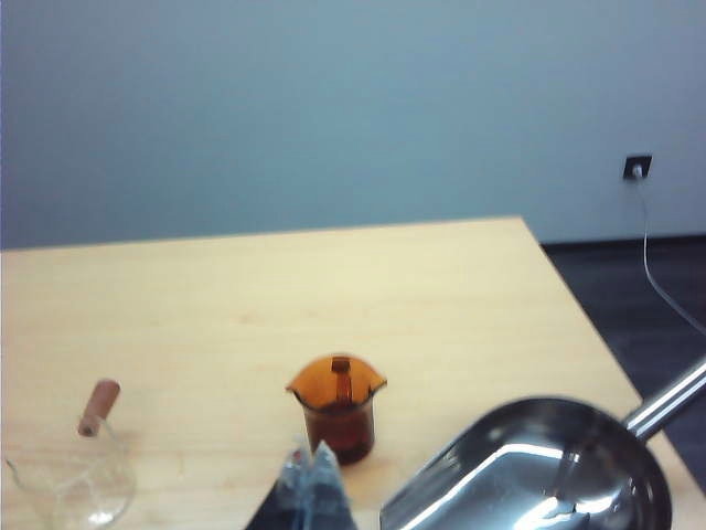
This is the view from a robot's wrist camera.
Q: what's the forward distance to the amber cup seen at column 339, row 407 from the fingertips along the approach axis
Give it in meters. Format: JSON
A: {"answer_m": 0.179}
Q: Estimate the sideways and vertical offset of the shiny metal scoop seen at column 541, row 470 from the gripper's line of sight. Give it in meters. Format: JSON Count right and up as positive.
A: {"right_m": 0.124, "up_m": -0.204}
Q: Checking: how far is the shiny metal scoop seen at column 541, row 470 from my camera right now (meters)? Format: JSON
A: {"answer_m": 0.328}
